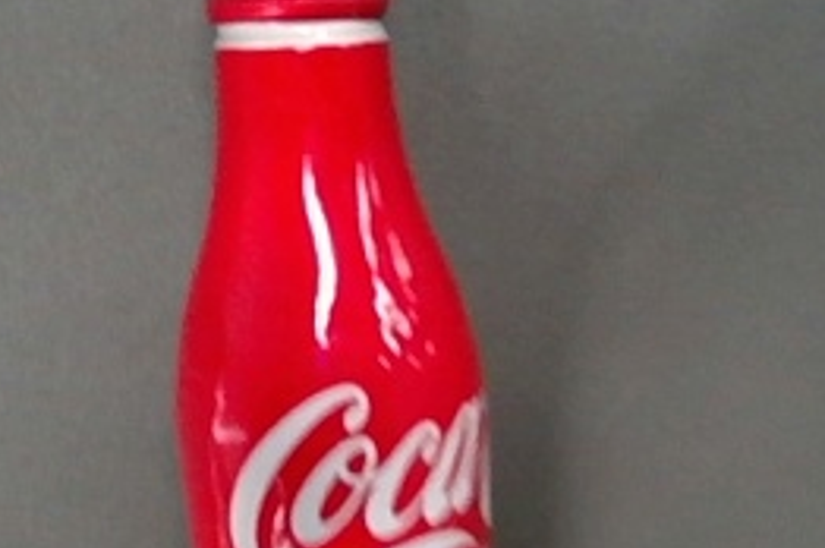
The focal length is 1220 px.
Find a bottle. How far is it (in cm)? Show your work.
Location: (329, 363)
Edge pixels: (182, 458), (487, 444)
Size in the image = √((487 − 182)² + (458 − 444)²) = 305 px
Actual size ≈ 4.5 cm
Depth = focal length × actual size ÷ size in the image = 1220 × 4.5 ÷ 305 = 18.0 cm
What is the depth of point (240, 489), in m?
0.171
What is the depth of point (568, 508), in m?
0.233
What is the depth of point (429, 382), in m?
0.172
